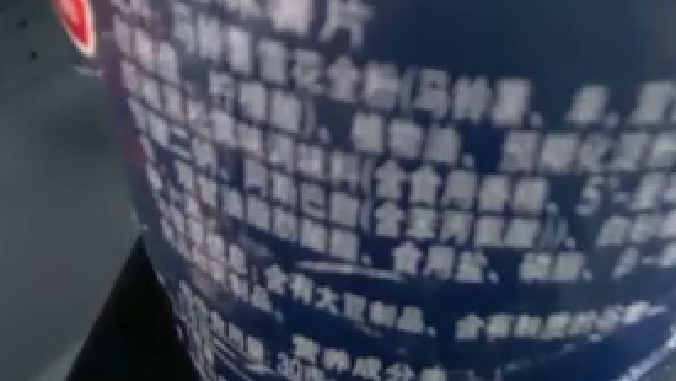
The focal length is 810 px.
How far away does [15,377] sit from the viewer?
0.34 m

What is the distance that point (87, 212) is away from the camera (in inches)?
15.23

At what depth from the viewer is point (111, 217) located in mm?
388

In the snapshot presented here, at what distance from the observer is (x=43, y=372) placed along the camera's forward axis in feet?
1.11

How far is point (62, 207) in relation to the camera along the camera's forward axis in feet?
1.27

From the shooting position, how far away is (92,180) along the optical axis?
1.310 ft

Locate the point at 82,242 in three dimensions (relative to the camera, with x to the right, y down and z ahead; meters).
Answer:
(-0.121, 0.024, 0.377)

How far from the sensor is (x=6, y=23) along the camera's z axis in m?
0.39

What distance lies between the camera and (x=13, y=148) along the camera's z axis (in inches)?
15.95

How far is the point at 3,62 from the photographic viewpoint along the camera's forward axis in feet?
1.33
